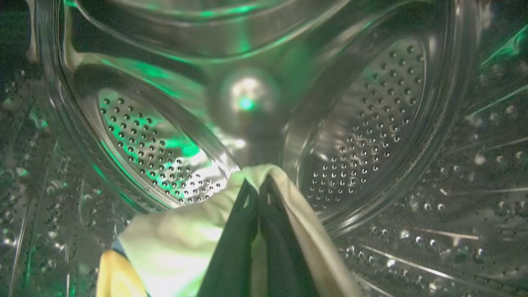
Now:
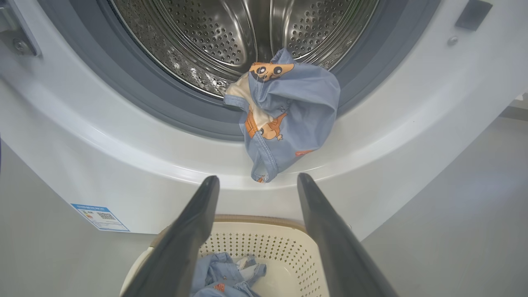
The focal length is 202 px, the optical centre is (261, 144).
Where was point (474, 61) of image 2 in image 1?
out of view
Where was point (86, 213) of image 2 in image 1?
out of view
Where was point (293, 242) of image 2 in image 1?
out of view
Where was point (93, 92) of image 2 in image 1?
out of view
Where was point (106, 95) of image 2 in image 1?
out of view
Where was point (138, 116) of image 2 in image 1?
out of view
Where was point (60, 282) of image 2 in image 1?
out of view
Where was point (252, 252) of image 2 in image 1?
out of view
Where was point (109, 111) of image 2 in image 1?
out of view
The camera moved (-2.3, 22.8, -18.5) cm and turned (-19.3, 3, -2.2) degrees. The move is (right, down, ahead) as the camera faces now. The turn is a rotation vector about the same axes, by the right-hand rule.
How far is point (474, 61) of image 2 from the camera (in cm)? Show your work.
In image 1: out of view, so can't triangulate
Depth: about 17.1 cm
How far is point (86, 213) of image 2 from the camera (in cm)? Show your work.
In image 1: out of view, so can't triangulate
Depth: about 35.7 cm
